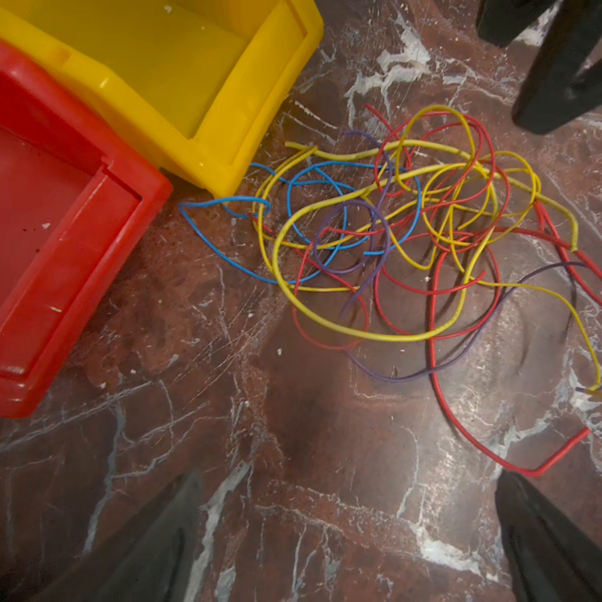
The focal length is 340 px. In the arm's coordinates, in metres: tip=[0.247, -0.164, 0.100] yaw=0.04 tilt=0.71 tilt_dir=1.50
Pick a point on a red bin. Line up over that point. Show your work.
Red bin: at (14, 201)
Where the gripper would land: (330, 438)
Error right in the image ≈ -0.176 m
Error up in the image ≈ 0.120 m
Image right, in the arm's axes = (cos(yaw), sin(yaw)) = (cos(0.04), sin(0.04)) = (0.999, 0.040)
Image up, in the arm's axes = (-sin(yaw), cos(yaw)) = (-0.040, 0.999)
Move = error right × image right + error up × image up = -0.176 × (0.999, 0.040) + 0.120 × (-0.040, 0.999) = (-0.181, 0.113) m
Goal = tip + move = (0.247, -0.164) + (-0.181, 0.113) = (0.066, -0.051) m
Length of the move = √((-0.181)² + 0.113²) = 0.213 m
Lined up to begin with (within 0.02 m)? 0.213 ≥ 0.02, so no
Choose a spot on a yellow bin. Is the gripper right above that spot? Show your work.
Yellow bin: at (185, 69)
Where the gripper would land: (330, 438)
Error right in the image ≈ -0.094 m
Error up in the image ≈ 0.209 m
Image right, in the arm's axes = (cos(yaw), sin(yaw)) = (cos(0.04), sin(0.04)) = (0.999, 0.040)
Image up, in the arm's axes = (-sin(yaw), cos(yaw)) = (-0.040, 0.999)
Move = error right × image right + error up × image up = -0.094 × (0.999, 0.040) + 0.209 × (-0.040, 0.999) = (-0.102, 0.205) m
Goal = tip + move = (0.247, -0.164) + (-0.102, 0.205) = (0.145, 0.041) m
Length of the move = √((-0.102)² + 0.205²) = 0.229 m
Lined up (within 0.02 m)? 0.229 ≥ 0.02, so no
